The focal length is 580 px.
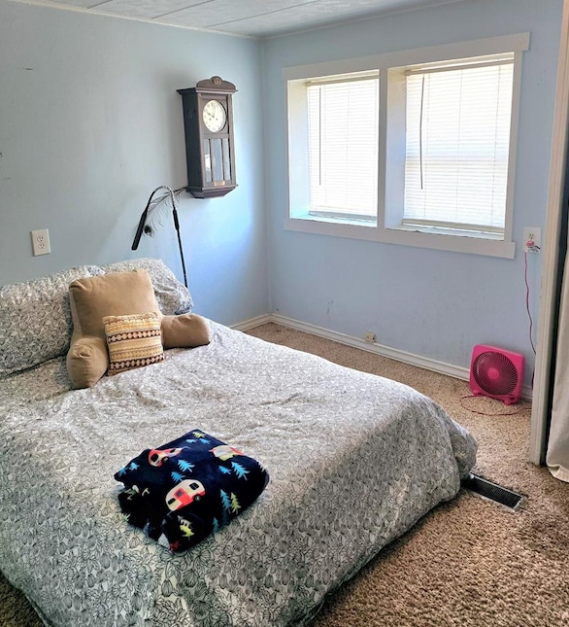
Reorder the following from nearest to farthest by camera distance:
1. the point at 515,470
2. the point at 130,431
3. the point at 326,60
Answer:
1. the point at 130,431
2. the point at 515,470
3. the point at 326,60

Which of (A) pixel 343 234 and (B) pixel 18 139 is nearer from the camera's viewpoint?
(B) pixel 18 139

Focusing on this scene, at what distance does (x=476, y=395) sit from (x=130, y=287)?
2041 millimetres

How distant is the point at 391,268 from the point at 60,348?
2113 millimetres

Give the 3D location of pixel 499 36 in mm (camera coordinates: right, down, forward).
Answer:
(1104, -1421, 3008)

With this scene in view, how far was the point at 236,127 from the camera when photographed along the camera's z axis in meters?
4.09

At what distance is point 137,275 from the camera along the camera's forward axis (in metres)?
2.91

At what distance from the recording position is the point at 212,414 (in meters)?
2.23

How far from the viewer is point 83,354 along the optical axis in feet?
8.26

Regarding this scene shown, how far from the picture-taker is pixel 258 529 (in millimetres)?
1707

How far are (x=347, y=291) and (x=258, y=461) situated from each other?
7.77ft

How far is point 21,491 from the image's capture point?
6.42ft

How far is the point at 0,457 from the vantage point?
2.10 metres

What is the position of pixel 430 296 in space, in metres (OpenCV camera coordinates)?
(0.91, -0.10, 3.66)

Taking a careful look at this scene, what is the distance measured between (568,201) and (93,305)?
2118 mm

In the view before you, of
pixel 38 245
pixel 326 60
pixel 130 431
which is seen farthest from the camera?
pixel 326 60

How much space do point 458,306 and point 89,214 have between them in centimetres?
225

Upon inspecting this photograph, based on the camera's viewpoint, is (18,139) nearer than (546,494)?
No

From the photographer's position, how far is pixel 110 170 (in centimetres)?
342

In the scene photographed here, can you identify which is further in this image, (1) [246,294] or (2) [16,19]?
(1) [246,294]

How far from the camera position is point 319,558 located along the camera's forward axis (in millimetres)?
1877

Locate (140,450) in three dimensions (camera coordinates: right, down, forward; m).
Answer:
(-0.49, 0.47, 1.99)

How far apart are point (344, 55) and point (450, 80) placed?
72cm
